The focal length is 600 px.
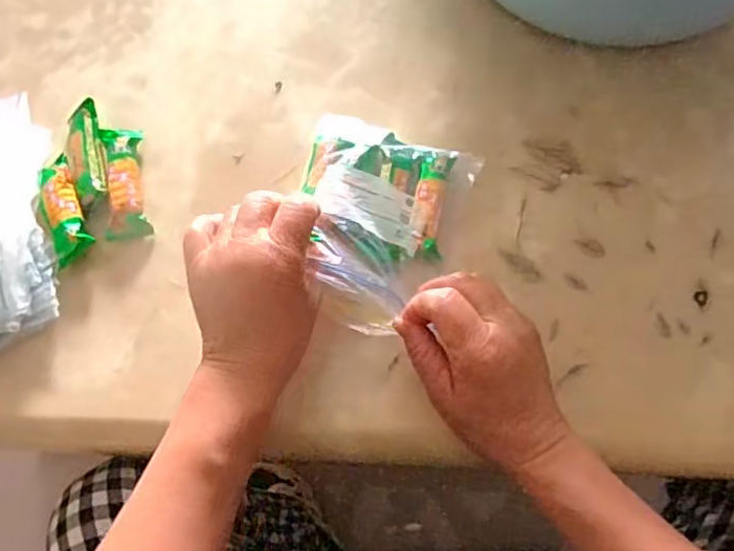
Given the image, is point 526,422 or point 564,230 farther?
point 564,230

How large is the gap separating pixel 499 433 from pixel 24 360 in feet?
1.06

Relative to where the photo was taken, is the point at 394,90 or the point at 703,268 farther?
the point at 394,90

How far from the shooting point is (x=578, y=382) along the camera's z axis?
39.4 centimetres

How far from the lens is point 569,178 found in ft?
1.46

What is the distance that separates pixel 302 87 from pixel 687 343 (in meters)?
0.34

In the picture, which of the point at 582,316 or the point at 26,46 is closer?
the point at 582,316

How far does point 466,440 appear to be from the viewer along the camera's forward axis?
1.171ft

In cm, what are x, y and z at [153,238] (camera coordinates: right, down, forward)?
(-15.6, -2.7, 43.9)

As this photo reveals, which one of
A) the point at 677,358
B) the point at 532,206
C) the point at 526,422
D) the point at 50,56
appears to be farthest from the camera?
the point at 50,56

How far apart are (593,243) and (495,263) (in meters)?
0.07

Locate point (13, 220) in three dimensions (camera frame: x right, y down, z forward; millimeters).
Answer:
(-241, -37, 410)

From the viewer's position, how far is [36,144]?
1.470ft

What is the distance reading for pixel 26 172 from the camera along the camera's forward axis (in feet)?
1.42

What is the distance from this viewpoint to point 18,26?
0.52 meters

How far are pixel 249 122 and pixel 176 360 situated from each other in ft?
0.64

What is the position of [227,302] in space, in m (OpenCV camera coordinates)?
(-0.080, 0.015, 0.344)

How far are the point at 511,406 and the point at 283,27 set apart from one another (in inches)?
14.17

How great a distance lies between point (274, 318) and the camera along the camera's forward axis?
1.112 feet

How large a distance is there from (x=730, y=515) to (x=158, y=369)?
1.363 feet

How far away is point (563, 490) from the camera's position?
32.9 cm

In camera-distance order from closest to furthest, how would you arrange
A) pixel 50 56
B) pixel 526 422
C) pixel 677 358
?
1. pixel 526 422
2. pixel 677 358
3. pixel 50 56

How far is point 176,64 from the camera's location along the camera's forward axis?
0.50 meters
